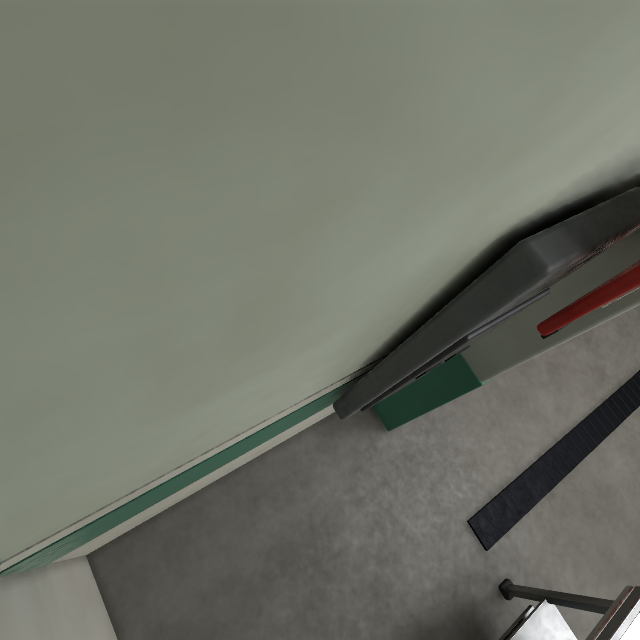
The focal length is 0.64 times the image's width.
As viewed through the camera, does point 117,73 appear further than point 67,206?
No

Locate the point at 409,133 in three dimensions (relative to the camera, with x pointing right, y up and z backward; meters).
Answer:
(0.066, 0.137, -0.310)

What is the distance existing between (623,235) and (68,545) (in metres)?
1.735

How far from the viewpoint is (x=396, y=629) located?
7.665 ft

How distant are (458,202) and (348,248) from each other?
0.527 feet

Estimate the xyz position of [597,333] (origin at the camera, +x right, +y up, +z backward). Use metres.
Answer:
(2.514, -0.122, -3.810)

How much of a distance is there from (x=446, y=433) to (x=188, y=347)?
110.80 inches

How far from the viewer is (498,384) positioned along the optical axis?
3.257 metres

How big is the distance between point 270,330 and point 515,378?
3250 mm

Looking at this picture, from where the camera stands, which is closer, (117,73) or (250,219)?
(117,73)

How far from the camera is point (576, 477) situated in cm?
308.7

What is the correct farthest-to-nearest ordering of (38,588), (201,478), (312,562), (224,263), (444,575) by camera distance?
(444,575) > (312,562) > (201,478) > (38,588) > (224,263)

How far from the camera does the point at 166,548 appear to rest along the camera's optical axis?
2.204 metres

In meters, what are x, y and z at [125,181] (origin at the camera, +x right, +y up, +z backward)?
(-0.096, 0.069, -0.209)

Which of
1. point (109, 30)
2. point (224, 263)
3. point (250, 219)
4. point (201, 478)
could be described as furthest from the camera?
point (201, 478)

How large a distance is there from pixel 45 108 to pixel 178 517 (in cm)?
250.3

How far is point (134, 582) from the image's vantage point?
210.6 centimetres

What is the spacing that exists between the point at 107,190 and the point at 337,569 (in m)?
2.640

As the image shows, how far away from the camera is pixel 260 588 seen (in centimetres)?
224.3

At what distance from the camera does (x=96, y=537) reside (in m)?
1.609

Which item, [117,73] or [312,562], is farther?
[312,562]

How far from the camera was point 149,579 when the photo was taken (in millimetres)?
2128

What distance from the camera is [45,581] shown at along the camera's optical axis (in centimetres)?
142.7
